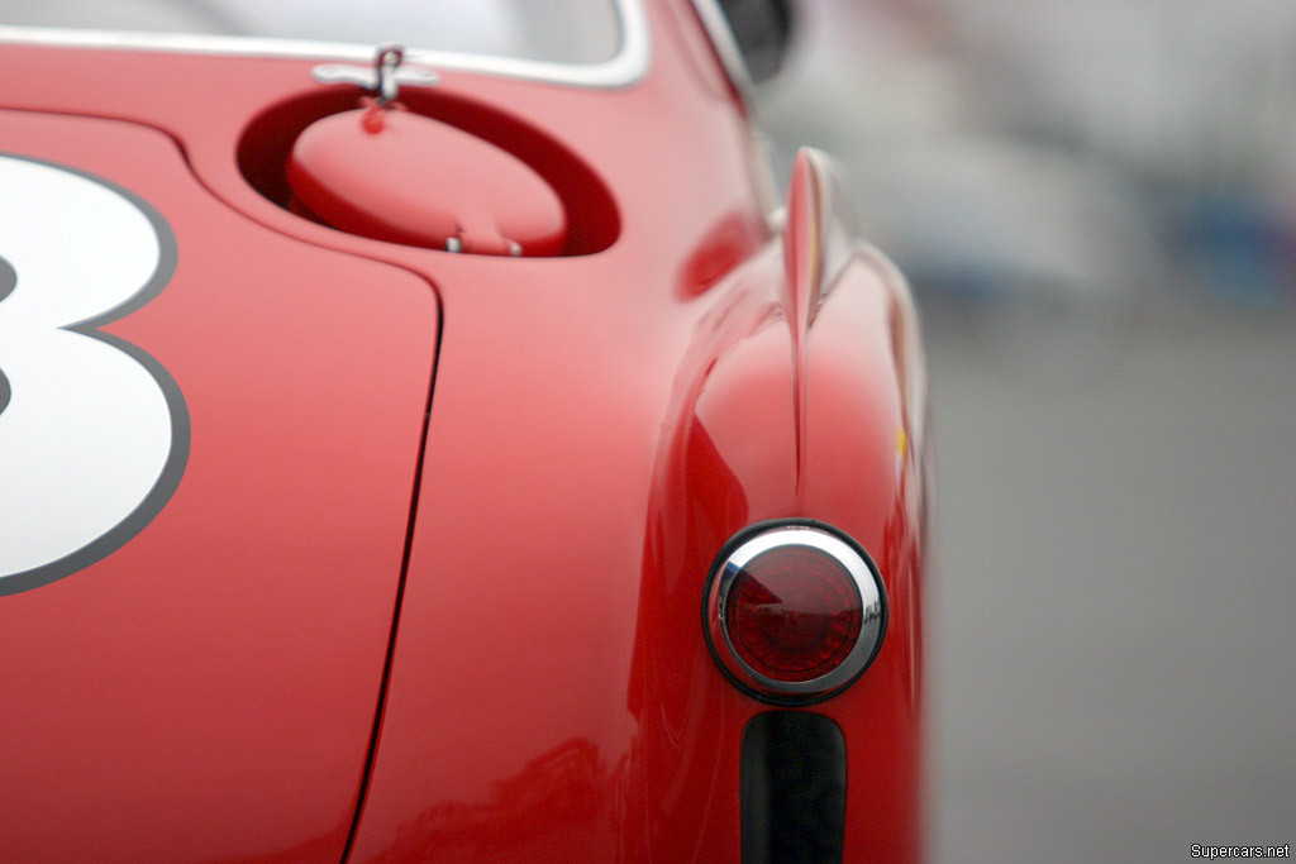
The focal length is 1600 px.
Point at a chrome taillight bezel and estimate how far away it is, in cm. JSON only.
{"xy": [823, 545], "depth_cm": 75.8}
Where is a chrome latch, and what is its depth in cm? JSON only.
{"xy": [379, 74], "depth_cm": 96.7}
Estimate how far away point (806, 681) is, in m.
0.765
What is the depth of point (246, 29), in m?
0.999
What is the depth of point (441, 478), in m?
0.786
